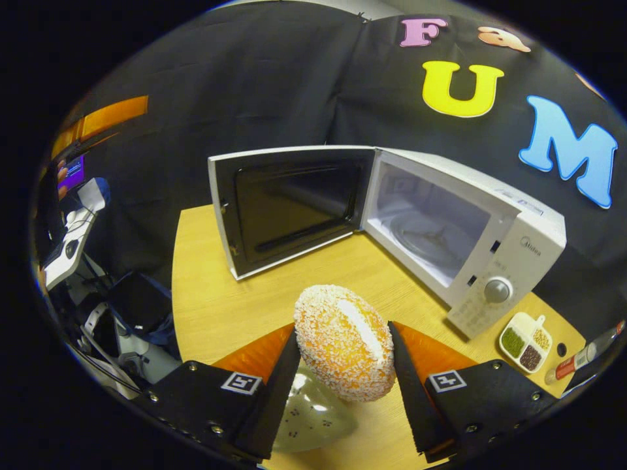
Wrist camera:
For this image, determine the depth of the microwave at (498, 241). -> 0.204 m
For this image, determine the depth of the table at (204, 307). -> 0.314 m
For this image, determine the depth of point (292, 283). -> 0.378 m
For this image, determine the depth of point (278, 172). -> 0.315 m
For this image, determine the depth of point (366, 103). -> 0.761 m
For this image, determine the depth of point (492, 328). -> 0.257 m
